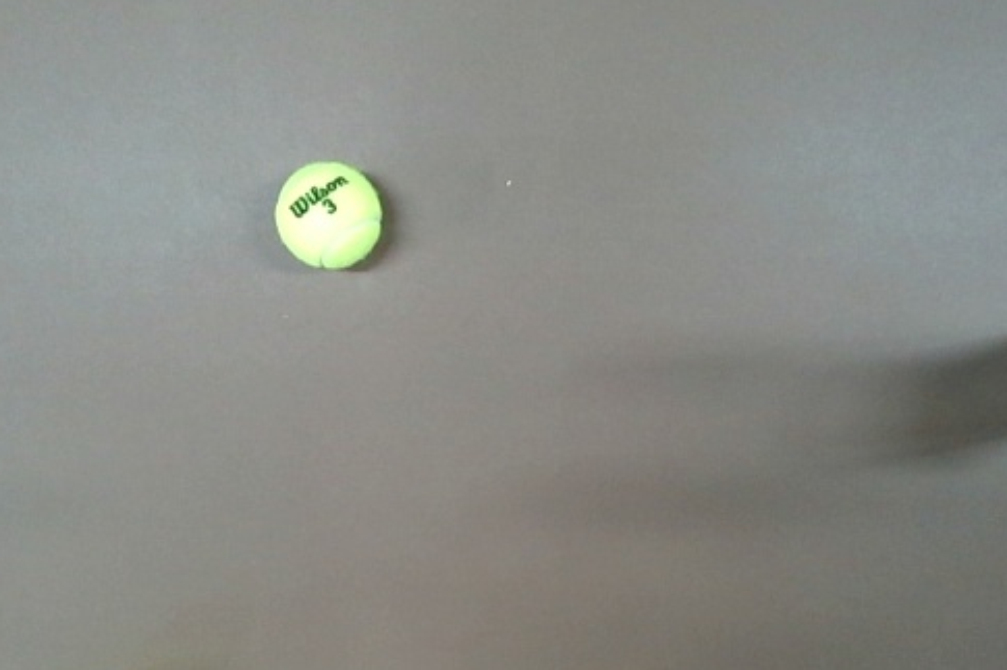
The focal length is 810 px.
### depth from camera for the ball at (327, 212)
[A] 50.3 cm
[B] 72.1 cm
[A]

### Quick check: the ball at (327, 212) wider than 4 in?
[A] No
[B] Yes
[A]

